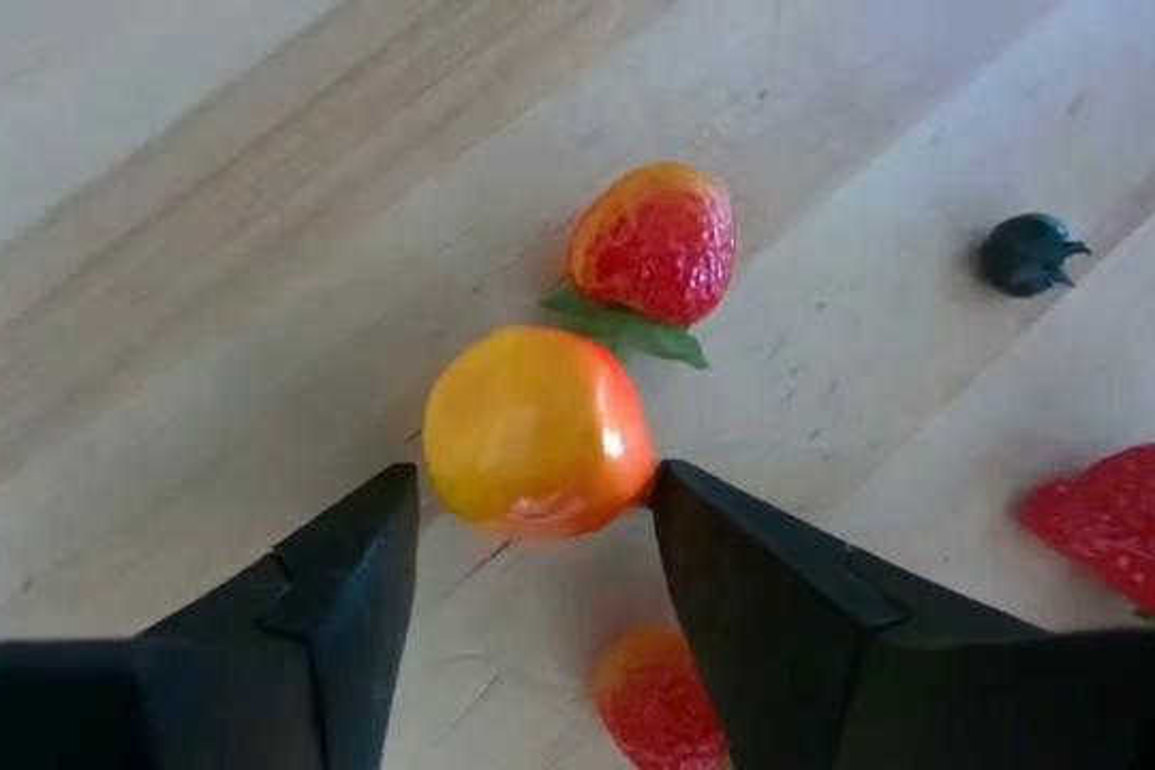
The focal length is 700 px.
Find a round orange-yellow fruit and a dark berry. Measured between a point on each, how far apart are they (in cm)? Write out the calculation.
Round orange-yellow fruit: at (535, 430), depth: about 9.7 cm
Dark berry: at (1032, 253), depth: about 12.6 cm
Offset in the image plane: about 9.8 cm
Depth offset = 12.6 - 9.7 = 2.9 cm
Total distance = sqrt(offset in the image plane^2 + depth offset^2) = sqrt(9.8^2 + 2.9^2) = 10.2 cm
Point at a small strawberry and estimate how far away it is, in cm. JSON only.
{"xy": [655, 242], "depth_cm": 10.2}
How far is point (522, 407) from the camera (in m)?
0.097
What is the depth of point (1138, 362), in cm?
14.0
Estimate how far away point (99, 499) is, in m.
0.101
